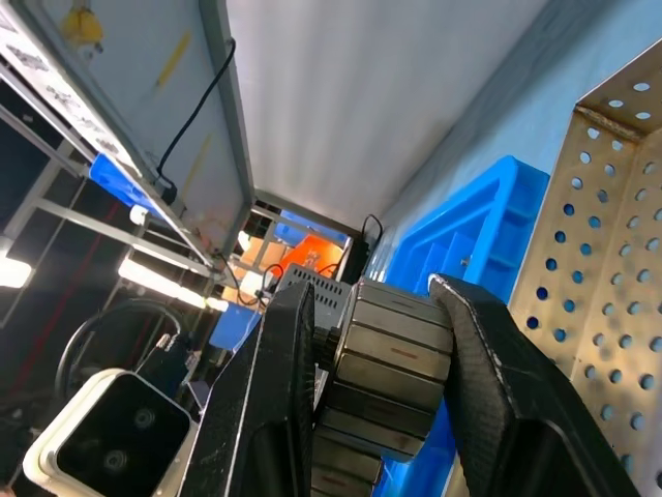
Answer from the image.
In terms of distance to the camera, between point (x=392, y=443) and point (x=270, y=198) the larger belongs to point (x=270, y=198).
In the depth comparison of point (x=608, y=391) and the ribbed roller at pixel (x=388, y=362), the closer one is the ribbed roller at pixel (x=388, y=362).
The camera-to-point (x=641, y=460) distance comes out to 0.141 m.
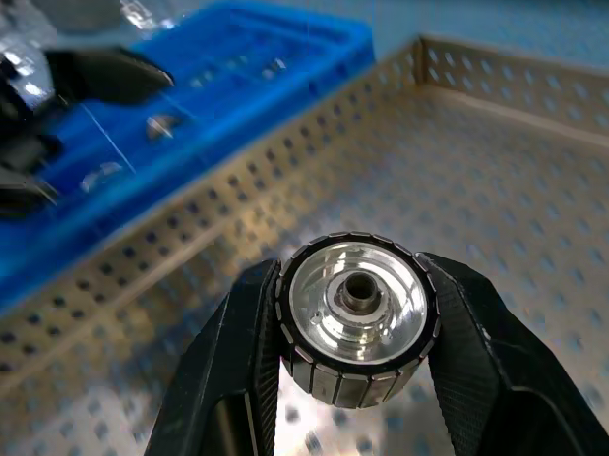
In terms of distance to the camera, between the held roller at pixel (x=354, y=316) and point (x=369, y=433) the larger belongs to point (x=369, y=433).
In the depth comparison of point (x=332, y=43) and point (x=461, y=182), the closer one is point (x=461, y=182).
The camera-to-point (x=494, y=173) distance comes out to 0.222 m.
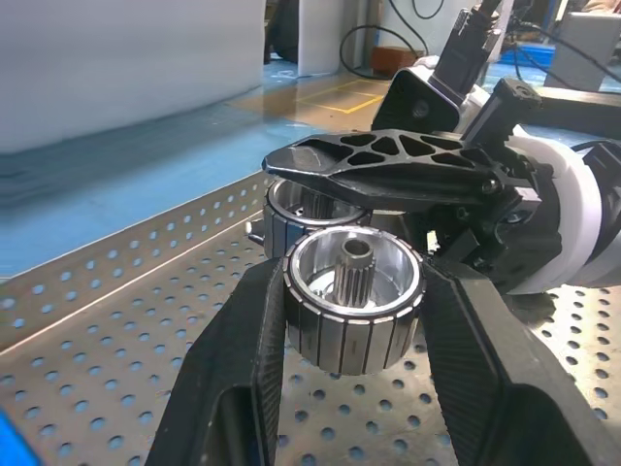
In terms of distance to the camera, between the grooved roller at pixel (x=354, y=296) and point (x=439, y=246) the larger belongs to point (x=439, y=246).
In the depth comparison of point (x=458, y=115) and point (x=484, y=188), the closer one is point (x=484, y=188).
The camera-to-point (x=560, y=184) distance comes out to 0.137 m.
